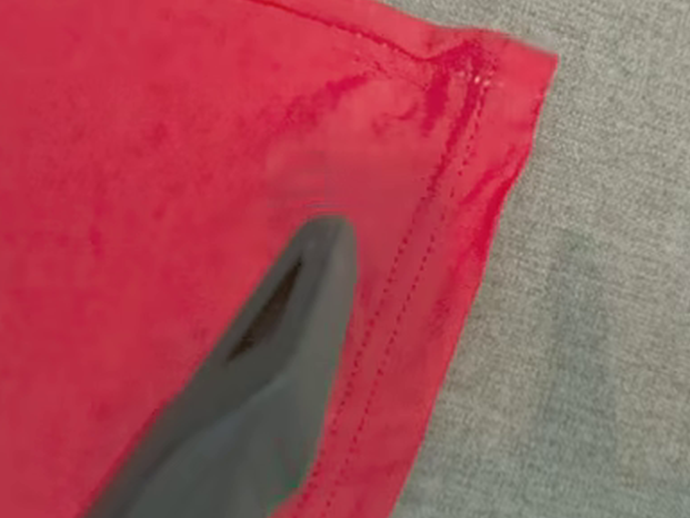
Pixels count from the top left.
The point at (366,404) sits 0.178 meters from the camera.
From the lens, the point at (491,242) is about 0.175 meters away.
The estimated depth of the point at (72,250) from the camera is 0.178 meters.
